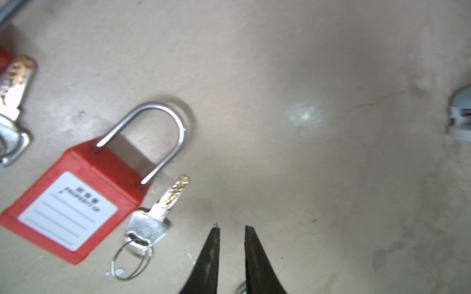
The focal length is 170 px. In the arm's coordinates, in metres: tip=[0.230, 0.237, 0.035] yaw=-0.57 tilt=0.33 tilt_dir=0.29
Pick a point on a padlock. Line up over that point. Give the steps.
Padlock: pixel (90, 190)
Going straight down, the gripper lands at: (223, 213)
Error right in the image ≈ -0.065 m
Error up in the image ≈ 0.034 m
Image right, in the arm's axes = (cos(yaw), sin(yaw)) = (cos(-0.57), sin(-0.57)) = (0.842, -0.540)
Image up, in the arm's axes = (-sin(yaw), cos(yaw)) = (0.540, 0.842)
Move = error right × image right + error up × image up = -0.065 × (0.842, -0.540) + 0.034 × (0.540, 0.842) = (-0.036, 0.064) m
New position = tip + move = (0.230, 0.237) + (-0.036, 0.064) = (0.194, 0.301) m
Distance to move = √((-0.036)² + 0.064²) = 0.073 m
Lined up already (within 0.02 m)? 0.073 ≥ 0.02, so no
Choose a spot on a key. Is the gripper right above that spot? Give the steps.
Key: pixel (148, 227)
Going straight down, the gripper lands at: (223, 213)
Error right in the image ≈ -0.049 m
Error up in the image ≈ -0.001 m
Image right, in the arm's axes = (cos(yaw), sin(yaw)) = (cos(-0.57), sin(-0.57)) = (0.842, -0.540)
Image up, in the arm's axes = (-sin(yaw), cos(yaw)) = (0.540, 0.842)
Move = error right × image right + error up × image up = -0.049 × (0.842, -0.540) + (-0.001) × (0.540, 0.842) = (-0.042, 0.026) m
New position = tip + move = (0.230, 0.237) + (-0.042, 0.026) = (0.188, 0.263) m
Distance to move = √((-0.042)² + 0.026²) = 0.049 m
Lined up (within 0.02 m)? 0.049 ≥ 0.02, so no
